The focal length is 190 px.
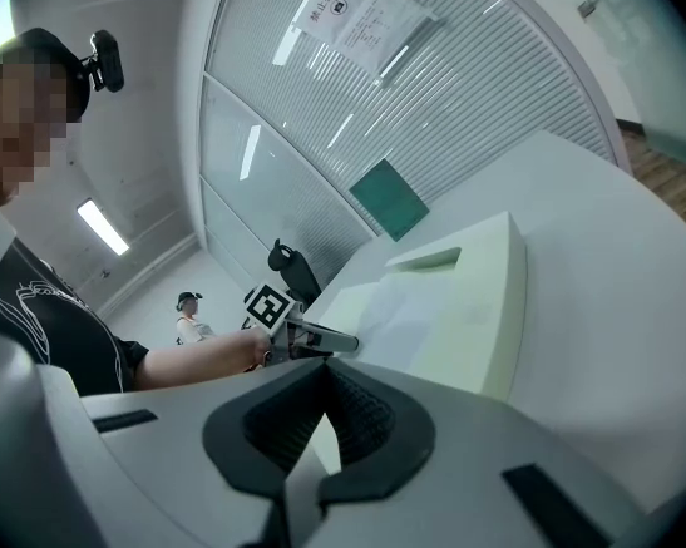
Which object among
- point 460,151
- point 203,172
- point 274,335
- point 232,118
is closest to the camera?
point 274,335

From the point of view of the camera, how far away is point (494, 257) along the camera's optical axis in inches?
6.58

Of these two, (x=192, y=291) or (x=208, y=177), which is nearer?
(x=208, y=177)

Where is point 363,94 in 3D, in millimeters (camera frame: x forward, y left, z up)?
(579, -91, 712)

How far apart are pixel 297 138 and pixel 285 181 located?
308 mm

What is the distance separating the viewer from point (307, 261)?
1.583 m

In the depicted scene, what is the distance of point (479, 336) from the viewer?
124 millimetres

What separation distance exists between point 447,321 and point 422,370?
50 mm

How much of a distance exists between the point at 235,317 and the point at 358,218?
3.512 meters

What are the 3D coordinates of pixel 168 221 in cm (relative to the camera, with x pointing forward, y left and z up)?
(264.7, 324.0, 97.1)

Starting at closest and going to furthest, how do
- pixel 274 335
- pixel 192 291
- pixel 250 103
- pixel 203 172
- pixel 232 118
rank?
1. pixel 274 335
2. pixel 250 103
3. pixel 232 118
4. pixel 203 172
5. pixel 192 291

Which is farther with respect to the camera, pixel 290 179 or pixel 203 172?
pixel 203 172

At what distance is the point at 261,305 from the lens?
0.281 meters

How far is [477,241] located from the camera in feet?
0.678

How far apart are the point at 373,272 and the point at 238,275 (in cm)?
315.2

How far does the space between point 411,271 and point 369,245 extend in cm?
65.4

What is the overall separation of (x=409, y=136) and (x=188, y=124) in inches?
76.68

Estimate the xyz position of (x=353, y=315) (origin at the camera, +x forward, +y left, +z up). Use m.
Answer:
(0.463, -0.025, -0.102)

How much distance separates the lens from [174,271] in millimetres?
3030

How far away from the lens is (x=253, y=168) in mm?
1174

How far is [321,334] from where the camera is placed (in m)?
0.298

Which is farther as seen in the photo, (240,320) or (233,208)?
(240,320)

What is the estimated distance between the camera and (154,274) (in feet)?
9.205
